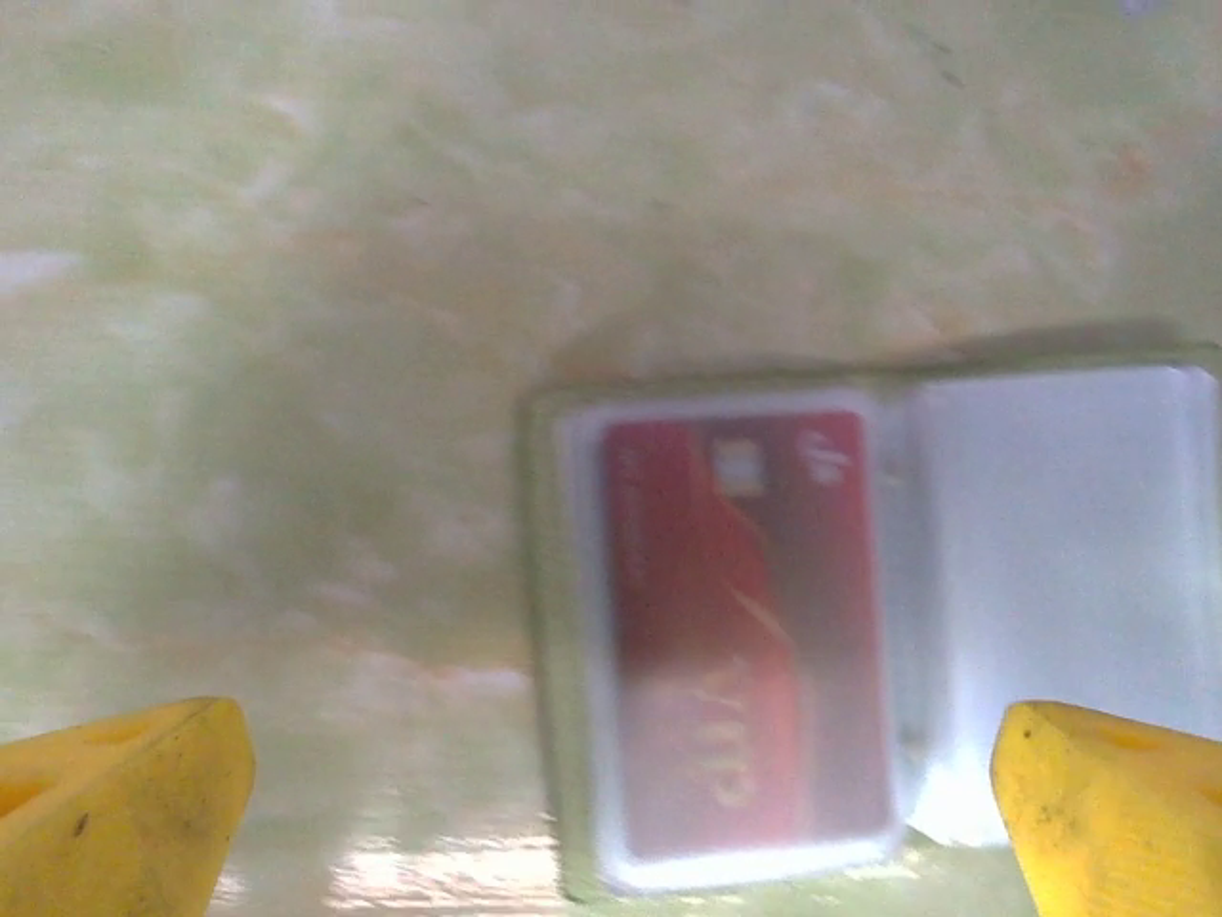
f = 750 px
From one end to the other, the red credit card is roughly 8.6cm.
The real-world width of the red credit card is close to 5.5cm.
